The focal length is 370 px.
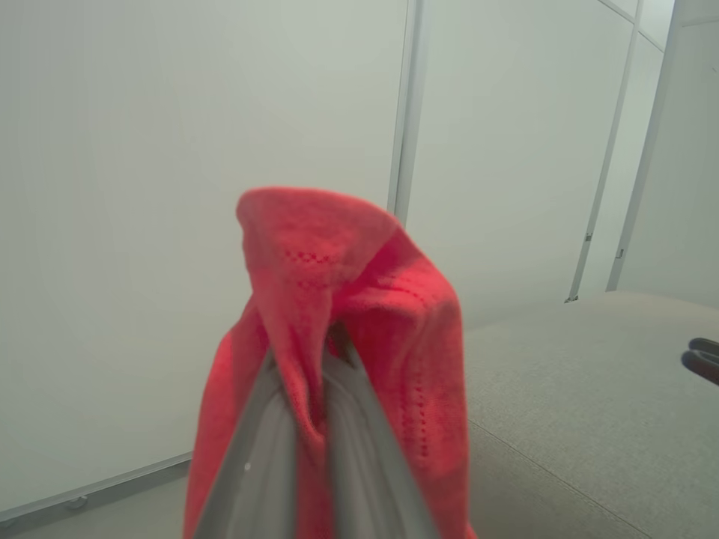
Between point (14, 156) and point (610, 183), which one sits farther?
point (610, 183)

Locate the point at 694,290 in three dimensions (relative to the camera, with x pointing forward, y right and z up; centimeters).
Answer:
(125.2, 105.4, -6.4)

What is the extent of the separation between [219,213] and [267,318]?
60.9 centimetres

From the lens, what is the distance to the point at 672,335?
783mm

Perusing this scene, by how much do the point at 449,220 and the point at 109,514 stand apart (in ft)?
3.324

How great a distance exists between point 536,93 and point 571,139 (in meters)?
0.278

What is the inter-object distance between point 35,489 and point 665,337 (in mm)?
1183

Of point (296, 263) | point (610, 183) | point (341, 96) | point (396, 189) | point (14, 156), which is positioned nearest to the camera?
point (296, 263)

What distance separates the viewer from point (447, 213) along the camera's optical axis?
1.023 m

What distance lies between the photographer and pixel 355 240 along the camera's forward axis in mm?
85

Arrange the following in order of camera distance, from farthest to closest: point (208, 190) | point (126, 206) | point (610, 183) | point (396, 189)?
point (610, 183), point (396, 189), point (208, 190), point (126, 206)

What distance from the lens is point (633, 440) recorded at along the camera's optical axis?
1.542ft

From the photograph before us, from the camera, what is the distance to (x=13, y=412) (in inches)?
19.94

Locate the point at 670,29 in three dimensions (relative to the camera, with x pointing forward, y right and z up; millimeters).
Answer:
(1208, 988, 763)

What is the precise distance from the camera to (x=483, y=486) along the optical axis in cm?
48.5

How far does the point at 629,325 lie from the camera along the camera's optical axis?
821 millimetres

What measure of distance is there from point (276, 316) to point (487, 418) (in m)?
0.515

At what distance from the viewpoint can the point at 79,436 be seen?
58.2 centimetres

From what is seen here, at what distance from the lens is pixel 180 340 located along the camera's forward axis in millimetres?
654

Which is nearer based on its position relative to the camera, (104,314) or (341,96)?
(104,314)

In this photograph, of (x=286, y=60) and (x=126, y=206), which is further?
(x=286, y=60)

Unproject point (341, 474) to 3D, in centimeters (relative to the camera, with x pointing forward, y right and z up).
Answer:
(6.1, -0.3, -3.4)

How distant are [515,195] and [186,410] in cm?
107.4
